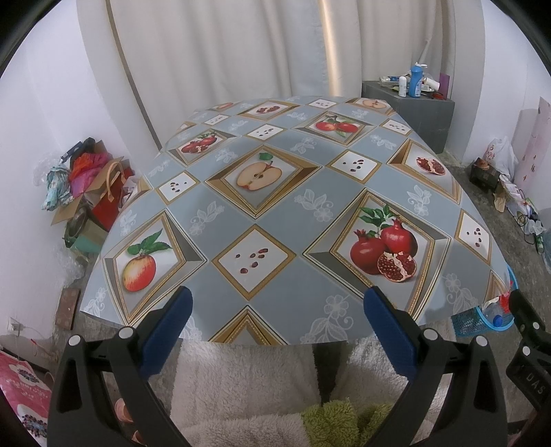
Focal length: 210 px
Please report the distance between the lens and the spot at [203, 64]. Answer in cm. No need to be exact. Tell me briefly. The depth of the spot at [203, 64] is 82 centimeters.
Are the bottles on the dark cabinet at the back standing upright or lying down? The bottles on the cabinet are standing upright.
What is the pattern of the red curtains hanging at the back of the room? The curtains at the back are not red; they are plain and off-white.
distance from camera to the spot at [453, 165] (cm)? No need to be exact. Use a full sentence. From where the picture was taken, the spot at [453, 165] is about 91 centimeters away.
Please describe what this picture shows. The picture shows a table with a grey, fruit-patterned covering in a room with pale curtains, a small dark cabinet at the back, assorted clutter on both sides, and black gripper fingers in the foreground.
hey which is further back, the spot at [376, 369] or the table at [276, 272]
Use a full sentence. Between the spot at [376, 369] and the table at [276, 272], the one lying at greater depth is the table at [276, 272].
